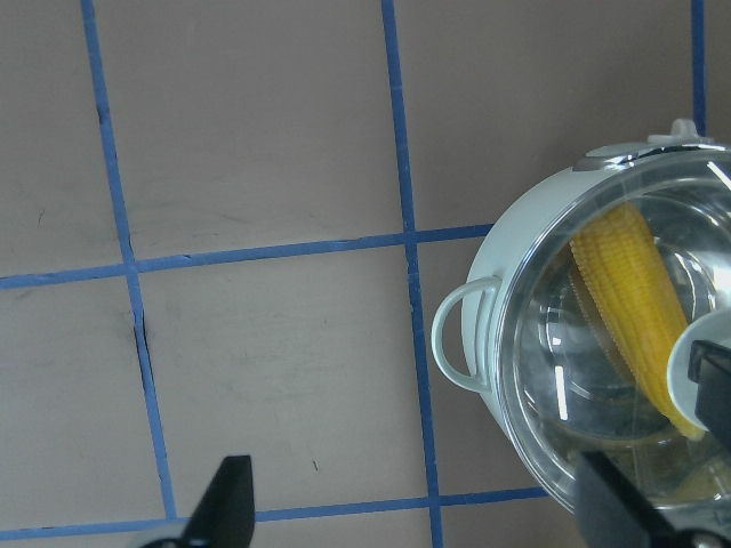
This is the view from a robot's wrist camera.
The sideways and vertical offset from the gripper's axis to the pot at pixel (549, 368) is 13 centimetres to the right and 4 centimetres down.
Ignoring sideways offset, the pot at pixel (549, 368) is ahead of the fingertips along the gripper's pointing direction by 25 centimetres.
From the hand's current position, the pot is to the right.
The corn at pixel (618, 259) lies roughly 25 centimetres from the fingertips.
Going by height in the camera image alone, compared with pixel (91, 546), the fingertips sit higher.
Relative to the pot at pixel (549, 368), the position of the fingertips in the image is lower.
